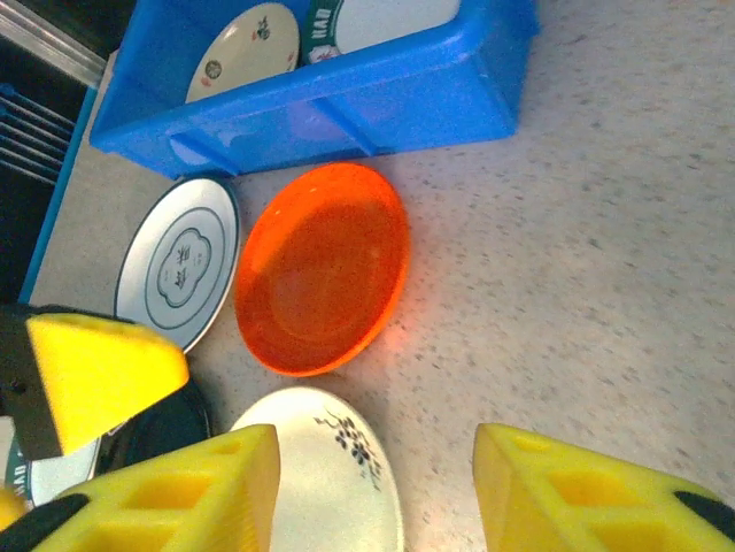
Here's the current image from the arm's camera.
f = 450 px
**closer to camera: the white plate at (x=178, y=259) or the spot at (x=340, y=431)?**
the spot at (x=340, y=431)

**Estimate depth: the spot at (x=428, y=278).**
About 272 millimeters from the camera.

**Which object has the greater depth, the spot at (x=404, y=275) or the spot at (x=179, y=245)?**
The spot at (x=179, y=245) lies farther out.

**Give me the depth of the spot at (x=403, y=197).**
Looks like 301 millimeters.

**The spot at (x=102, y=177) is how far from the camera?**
It's roughly 599 millimeters from the lens.

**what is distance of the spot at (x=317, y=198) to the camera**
The spot at (x=317, y=198) sits about 334 millimeters away.

